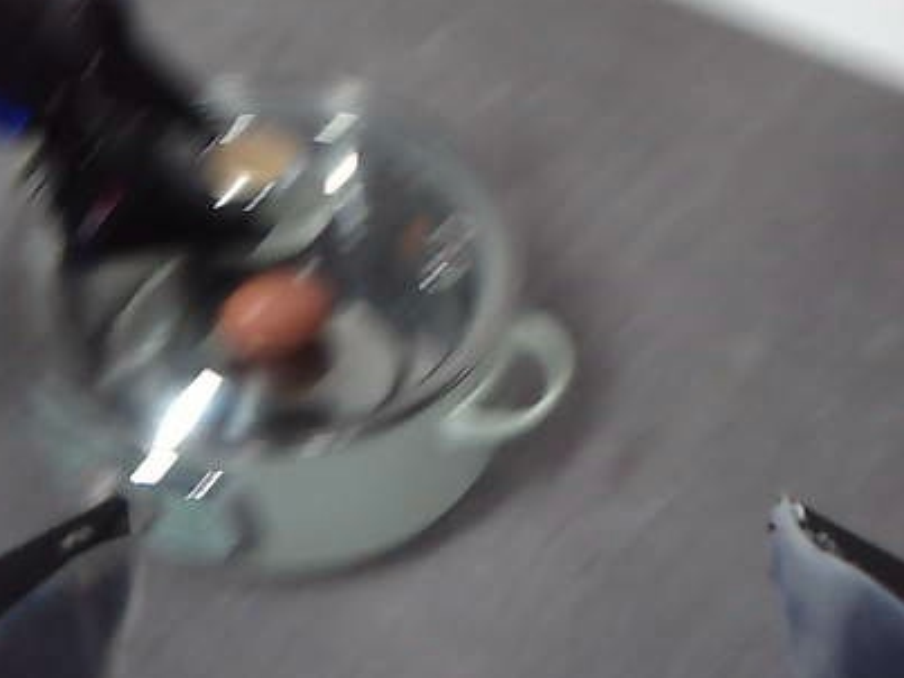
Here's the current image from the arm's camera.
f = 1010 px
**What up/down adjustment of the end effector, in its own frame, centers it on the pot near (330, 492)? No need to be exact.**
0.16 m down

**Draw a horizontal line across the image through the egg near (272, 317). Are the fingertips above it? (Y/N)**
N

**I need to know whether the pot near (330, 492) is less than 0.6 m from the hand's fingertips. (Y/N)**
Y

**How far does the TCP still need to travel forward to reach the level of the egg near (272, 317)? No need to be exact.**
approximately 0.38 m

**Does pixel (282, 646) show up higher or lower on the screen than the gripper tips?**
lower

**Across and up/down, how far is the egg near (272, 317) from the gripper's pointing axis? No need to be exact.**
0.09 m left; 0.11 m down

